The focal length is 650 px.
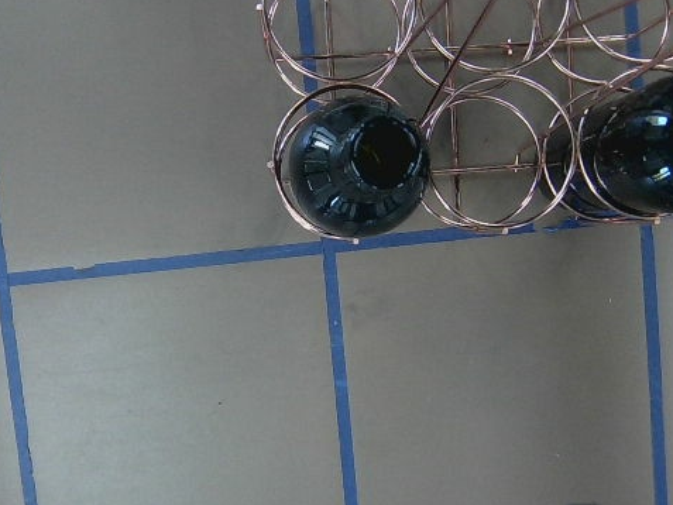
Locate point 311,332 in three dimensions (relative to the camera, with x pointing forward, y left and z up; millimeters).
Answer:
(487, 19, -60)

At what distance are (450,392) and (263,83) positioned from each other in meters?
0.27

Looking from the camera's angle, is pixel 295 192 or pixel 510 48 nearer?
pixel 295 192

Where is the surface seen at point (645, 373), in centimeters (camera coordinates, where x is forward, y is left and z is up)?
(49.7, -23.4, -9.2)

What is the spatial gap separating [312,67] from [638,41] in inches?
9.40

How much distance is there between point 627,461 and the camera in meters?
0.50

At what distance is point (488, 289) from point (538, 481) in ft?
0.50

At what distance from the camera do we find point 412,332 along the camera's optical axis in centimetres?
48.9

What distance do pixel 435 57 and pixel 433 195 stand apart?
0.329 feet

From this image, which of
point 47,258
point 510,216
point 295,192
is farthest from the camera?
point 47,258

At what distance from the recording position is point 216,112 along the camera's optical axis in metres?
0.48

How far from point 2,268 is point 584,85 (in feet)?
1.48

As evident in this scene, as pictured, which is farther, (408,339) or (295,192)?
(408,339)

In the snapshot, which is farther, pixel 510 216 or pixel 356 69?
pixel 356 69

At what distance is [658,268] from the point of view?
49.4cm

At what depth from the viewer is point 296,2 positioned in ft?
1.57

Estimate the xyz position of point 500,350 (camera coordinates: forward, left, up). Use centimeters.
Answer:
(49.2, -12.3, -7.4)

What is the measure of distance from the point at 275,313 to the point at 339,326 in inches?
1.91

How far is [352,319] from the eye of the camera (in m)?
0.49

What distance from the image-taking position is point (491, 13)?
484 mm

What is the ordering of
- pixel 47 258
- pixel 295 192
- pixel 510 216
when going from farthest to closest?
1. pixel 47 258
2. pixel 510 216
3. pixel 295 192

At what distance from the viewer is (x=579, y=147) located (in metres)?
0.38

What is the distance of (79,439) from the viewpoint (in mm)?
483
